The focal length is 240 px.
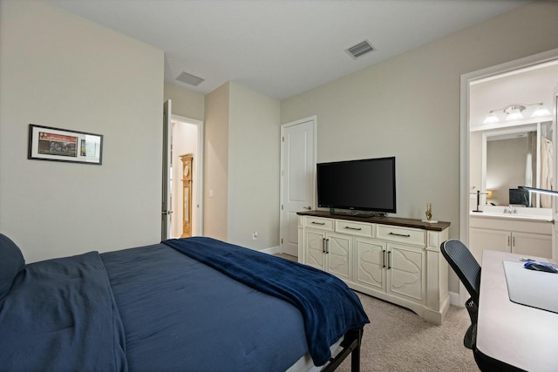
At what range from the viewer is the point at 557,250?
2.29m

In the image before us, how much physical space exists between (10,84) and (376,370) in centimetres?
371

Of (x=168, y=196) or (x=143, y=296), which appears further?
(x=168, y=196)

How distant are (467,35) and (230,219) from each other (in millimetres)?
3765

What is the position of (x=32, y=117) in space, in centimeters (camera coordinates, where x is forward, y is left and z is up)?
(214, 224, 63)

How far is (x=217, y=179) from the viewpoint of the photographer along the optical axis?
4031mm

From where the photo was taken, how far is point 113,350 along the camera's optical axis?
748 millimetres

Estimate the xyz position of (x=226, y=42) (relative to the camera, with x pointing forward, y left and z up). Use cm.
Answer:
(282, 63, 172)

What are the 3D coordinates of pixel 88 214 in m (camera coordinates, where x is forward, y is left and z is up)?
(2.41, 1.95, -0.29)

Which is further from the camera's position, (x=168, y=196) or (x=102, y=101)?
(x=168, y=196)

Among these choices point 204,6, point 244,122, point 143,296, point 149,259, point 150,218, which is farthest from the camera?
point 244,122

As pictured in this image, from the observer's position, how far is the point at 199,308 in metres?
1.04

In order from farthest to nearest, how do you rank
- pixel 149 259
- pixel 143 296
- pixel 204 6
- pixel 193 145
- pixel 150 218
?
pixel 193 145 > pixel 150 218 > pixel 204 6 > pixel 149 259 > pixel 143 296

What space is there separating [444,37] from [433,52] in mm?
167

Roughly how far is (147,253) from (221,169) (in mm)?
2177

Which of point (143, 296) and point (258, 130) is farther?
point (258, 130)

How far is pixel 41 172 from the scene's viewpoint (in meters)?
2.18

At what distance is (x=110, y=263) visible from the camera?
5.48ft

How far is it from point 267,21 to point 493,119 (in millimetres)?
3642

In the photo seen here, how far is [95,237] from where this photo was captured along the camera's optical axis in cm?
245

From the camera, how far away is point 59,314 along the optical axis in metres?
0.95

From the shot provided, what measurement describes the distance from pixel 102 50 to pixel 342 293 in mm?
3271

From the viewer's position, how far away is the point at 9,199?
79.9 inches
